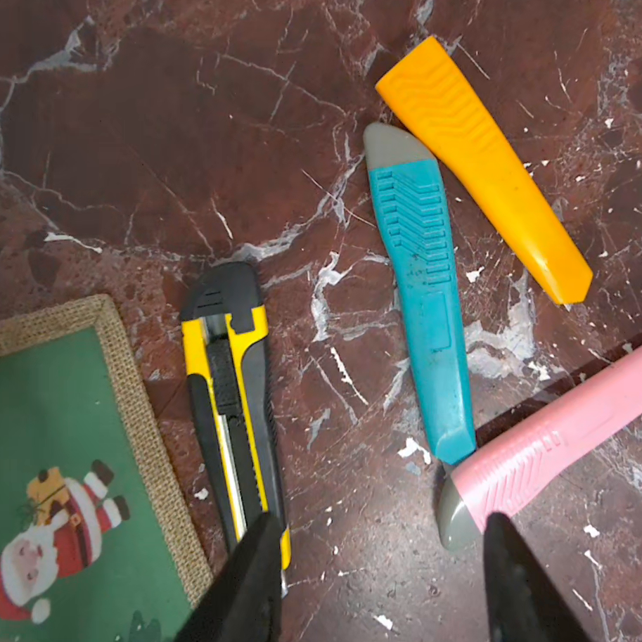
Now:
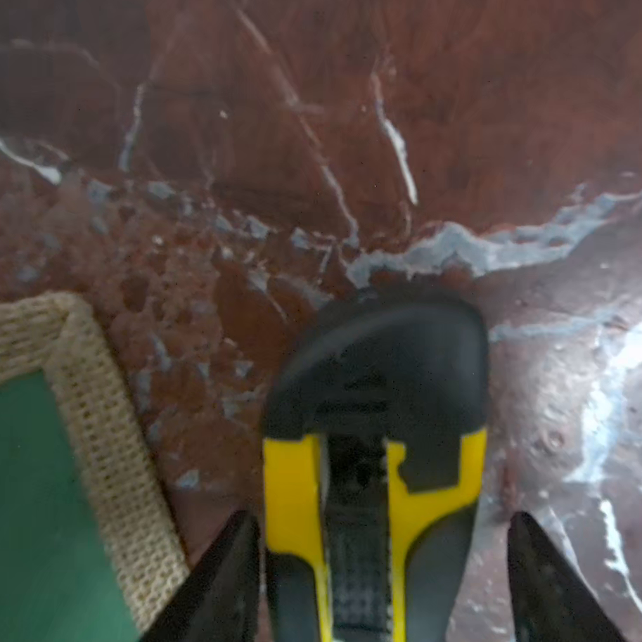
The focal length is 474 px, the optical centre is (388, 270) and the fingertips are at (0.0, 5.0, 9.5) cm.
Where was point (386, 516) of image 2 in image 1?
[230, 348]
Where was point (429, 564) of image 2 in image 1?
[250, 367]
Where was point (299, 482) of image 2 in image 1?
[196, 339]
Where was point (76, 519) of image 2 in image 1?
[107, 394]
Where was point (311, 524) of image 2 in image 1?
[202, 358]
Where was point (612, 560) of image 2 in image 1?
[343, 377]
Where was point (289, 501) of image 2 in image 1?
[193, 349]
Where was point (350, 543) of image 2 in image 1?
[219, 368]
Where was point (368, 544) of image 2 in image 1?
[226, 365]
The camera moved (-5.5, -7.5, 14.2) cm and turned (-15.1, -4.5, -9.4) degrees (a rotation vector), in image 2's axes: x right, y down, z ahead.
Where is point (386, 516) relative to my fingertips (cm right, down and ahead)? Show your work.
Same point in image 1: (230, 348)
Lens distortion: small
Corrected for the turn = (230, 348) rotated by (15.1, 4.5, 9.4) degrees = (270, 199)
Parallax in y = 199 - 516 = -317 px
Pixels from centre = 199 - 270 = -71 px
Depth = (focal length × move down - pixels from centre × move ahead) / parallax = (474 × (-7.5) - (-71) × 14.2) / (-317) = (-3555 - (-1008.2)) / (-317) = -2546.8 / (-317) = 8.0 cm
Right of the camera ≈ 0.0 cm
Down from the camera ≈ 3.9 cm
From the fingertips = (right, down, depth) - fingertips = (0.0, 3.9, 8.0) - (0.0, 5.0, 9.5) = (0.0, -1.1, -1.5) cm
Would the fingertips close on that exact spot? maybe
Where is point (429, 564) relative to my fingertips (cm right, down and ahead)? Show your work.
Same point in image 1: (250, 367)
Lens distortion: small
Corrected for the turn = (250, 367) rotated by (15.1, 4.5, 9.4) degrees = (288, 221)
Parallax in y = 221 - 564 = -343 px
Pixels from centre = 221 - 270 = -49 px
Depth = (focal length × move down - pixels from centre × move ahead) / parallax = (474 × (-7.5) - (-49) × 14.2) / (-343) = (-3555 - (-695.8)) / (-343) = -2859.2 / (-343) = 8.3 cm
Right of the camera ≈ 0.7 cm
Down from the camera ≈ 4.9 cm
From the fingertips = (right, down, depth) - fingertips = (0.7, 4.9, 8.3) - (0.0, 5.0, 9.5) = (0.7, -0.1, -1.2) cm
Would the fingertips close on that exact spot? yes
